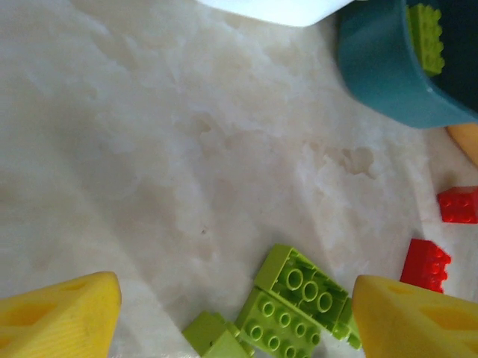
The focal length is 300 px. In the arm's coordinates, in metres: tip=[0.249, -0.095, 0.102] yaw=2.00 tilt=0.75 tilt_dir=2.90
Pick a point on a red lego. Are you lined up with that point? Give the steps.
Red lego: pixel (423, 271)
Going straight down, the gripper lands at: (158, 254)
Offset right in the image ≈ 0.231 m
Offset up in the image ≈ -0.028 m
Image right, in the arm's axes = (cos(yaw), sin(yaw)) = (cos(2.00), sin(2.00)) = (-0.416, 0.909)
Image up, in the arm's axes = (-sin(yaw), cos(yaw)) = (-0.909, -0.416)
Move = offset right * image right + offset up * image up = 0.231 * (-0.416, 0.909) + (-0.028) * (-0.909, -0.416) = (-0.071, 0.222) m
New position = tip + move = (0.249, -0.095) + (-0.071, 0.222) = (0.178, 0.127) m
Length of the move = sqrt((-0.071)^2 + 0.222^2) = 0.233 m
Lined up (within 0.02 m)? 0.233 >= 0.02, so no
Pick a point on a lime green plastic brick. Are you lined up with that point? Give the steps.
Lime green plastic brick: pixel (272, 327)
Going straight down, the gripper lands at: (158, 254)
Offset right in the image ≈ 0.073 m
Offset up in the image ≈ -0.051 m
Image right, in the arm's axes = (cos(yaw), sin(yaw)) = (cos(2.00), sin(2.00)) = (-0.416, 0.909)
Image up, in the arm's axes = (-sin(yaw), cos(yaw)) = (-0.909, -0.416)
Move = offset right * image right + offset up * image up = 0.073 * (-0.416, 0.909) + (-0.051) * (-0.909, -0.416) = (0.016, 0.088) m
New position = tip + move = (0.249, -0.095) + (0.016, 0.088) = (0.265, -0.007) m
Length of the move = sqrt(0.016^2 + 0.088^2) = 0.089 m
Lined up (within 0.02 m)? 0.089 >= 0.02, so no
